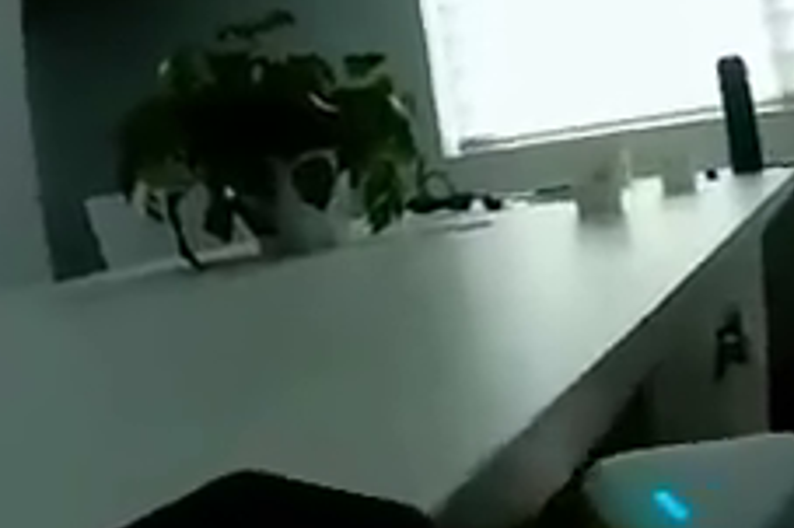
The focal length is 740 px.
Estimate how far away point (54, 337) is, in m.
0.498
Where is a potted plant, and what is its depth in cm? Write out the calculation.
Position in the image: (257, 127)
Opposite edges: (119, 181), (401, 98)
Size in pixels = √((401 − 119)² + (181 − 98)²) = 294 px
True size ≈ 39.6 cm
Distance from the camera = focal length × true size ÷ size in pixels = 740 × 39.6 ÷ 294 = 99.7 cm
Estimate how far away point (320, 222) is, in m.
0.932
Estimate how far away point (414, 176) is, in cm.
103.3
